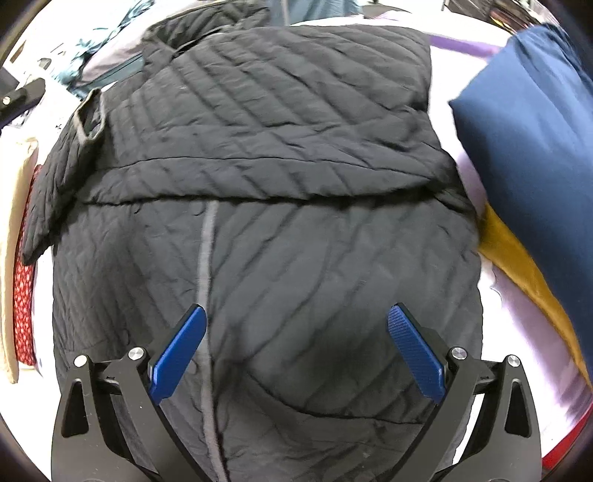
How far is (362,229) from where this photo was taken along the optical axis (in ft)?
0.558

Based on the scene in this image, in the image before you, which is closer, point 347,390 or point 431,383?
point 431,383

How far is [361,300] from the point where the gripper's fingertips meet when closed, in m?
0.056

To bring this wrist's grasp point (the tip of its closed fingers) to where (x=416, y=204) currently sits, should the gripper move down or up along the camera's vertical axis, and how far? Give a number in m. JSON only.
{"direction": "up", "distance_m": 0.065}

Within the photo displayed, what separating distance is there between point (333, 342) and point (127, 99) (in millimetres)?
428

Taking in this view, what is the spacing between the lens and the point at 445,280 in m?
0.147

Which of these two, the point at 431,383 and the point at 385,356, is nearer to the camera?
the point at 431,383

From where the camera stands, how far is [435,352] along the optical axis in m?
0.067

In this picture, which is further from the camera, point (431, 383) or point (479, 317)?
point (479, 317)

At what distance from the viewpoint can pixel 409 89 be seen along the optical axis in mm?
175

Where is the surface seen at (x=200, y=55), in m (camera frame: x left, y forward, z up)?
(0.133, 0.221, 0.259)

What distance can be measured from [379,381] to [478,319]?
97mm

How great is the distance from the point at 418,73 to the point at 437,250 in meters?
0.195

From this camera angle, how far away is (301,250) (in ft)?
0.569

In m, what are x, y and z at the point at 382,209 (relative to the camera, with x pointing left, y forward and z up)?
(-0.069, 0.170, 0.024)

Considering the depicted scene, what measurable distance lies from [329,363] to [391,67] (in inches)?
11.42

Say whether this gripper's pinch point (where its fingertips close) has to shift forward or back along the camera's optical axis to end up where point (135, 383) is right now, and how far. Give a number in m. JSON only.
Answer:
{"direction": "back", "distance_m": 0.081}

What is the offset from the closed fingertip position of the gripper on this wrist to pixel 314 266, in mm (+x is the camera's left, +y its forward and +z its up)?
(-14, 39, 17)

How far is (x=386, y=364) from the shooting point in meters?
0.143

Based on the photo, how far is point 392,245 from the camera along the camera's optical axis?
0.164 meters

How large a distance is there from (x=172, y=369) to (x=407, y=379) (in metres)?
0.161

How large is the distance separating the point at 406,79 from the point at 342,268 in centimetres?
20.6

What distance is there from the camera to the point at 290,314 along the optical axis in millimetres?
161

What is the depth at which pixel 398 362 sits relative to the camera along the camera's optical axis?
14.1 centimetres

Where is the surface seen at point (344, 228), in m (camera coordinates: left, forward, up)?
(-0.038, 0.172, 0.008)
